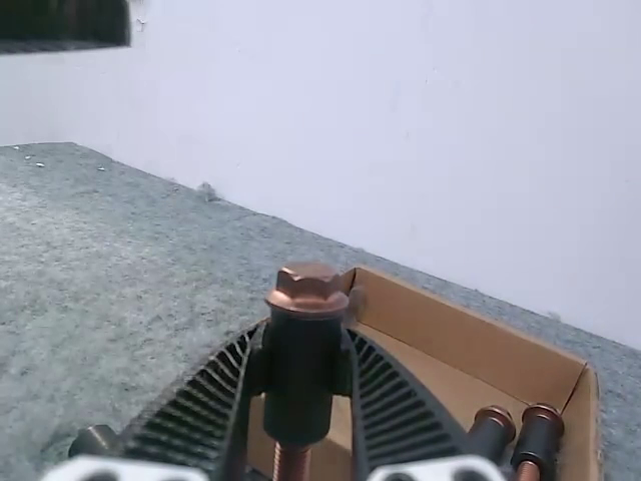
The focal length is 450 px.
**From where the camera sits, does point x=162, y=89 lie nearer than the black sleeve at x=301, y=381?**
No.

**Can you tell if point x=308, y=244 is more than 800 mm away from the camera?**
No.

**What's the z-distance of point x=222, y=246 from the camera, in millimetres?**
Somewhere near 405 mm.

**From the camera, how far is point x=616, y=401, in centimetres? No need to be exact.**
Roughly 29 cm from the viewpoint.

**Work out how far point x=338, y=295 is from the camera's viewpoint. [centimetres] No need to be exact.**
I'd estimate 11 cm.

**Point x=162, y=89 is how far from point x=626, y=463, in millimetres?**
542 mm

